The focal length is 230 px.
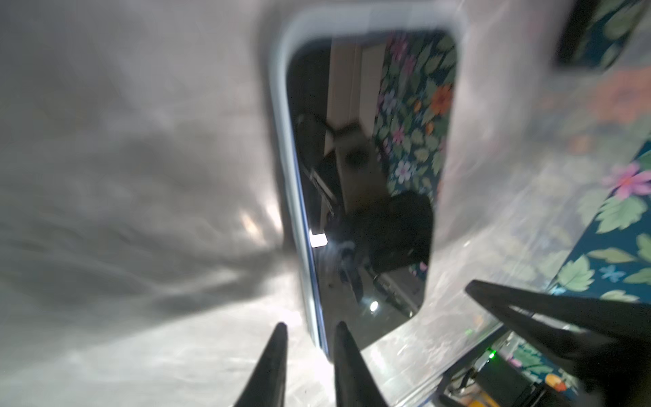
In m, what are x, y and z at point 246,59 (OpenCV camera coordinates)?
(-0.018, -0.038, 0.064)

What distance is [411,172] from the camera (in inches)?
4.18

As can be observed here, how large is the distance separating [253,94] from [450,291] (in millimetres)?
242

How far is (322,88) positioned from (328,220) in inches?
1.83

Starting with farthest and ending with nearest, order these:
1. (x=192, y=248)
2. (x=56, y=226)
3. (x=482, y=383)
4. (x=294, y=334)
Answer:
1. (x=482, y=383)
2. (x=294, y=334)
3. (x=192, y=248)
4. (x=56, y=226)

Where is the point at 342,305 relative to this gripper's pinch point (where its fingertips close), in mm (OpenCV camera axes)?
(16, -4, 20)

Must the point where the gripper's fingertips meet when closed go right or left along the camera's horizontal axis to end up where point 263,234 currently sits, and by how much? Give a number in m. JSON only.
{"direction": "left", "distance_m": 0.019}

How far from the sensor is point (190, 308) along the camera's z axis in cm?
8.9

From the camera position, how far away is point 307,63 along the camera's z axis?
7.1 cm

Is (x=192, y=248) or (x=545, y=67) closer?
(x=192, y=248)

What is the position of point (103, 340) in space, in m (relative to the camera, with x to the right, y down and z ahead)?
(-0.072, 0.044, 0.078)

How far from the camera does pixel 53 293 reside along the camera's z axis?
65 millimetres

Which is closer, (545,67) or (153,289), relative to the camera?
(153,289)

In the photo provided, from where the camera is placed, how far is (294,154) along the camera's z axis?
8.0cm

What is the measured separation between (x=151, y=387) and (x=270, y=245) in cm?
7.6

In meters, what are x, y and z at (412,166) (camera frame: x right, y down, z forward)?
(0.047, -0.017, 0.105)

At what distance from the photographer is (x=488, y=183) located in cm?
16.6

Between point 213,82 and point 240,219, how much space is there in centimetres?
4.2

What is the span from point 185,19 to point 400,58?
7.1 centimetres

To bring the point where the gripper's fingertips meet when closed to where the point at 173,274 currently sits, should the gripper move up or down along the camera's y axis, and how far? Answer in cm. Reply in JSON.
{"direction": "up", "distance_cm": 2.8}

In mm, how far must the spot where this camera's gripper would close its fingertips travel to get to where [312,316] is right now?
22

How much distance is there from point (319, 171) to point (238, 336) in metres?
0.083

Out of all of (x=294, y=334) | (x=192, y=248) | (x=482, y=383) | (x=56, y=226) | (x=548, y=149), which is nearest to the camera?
(x=56, y=226)

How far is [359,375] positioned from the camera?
0.066 metres

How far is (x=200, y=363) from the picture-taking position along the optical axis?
10.4 cm

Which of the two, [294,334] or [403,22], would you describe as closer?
[403,22]

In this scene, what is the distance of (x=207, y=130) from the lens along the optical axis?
0.067m
